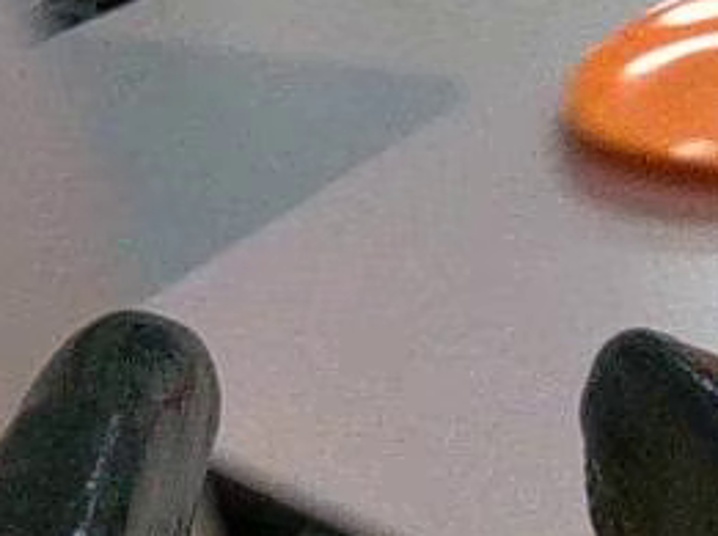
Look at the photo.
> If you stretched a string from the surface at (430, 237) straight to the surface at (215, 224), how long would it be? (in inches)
4 in
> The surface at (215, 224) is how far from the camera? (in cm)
49 cm
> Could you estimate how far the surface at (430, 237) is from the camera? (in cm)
44 cm
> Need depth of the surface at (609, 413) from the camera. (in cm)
10 cm
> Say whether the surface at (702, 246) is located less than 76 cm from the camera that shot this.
yes
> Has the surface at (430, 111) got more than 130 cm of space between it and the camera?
no
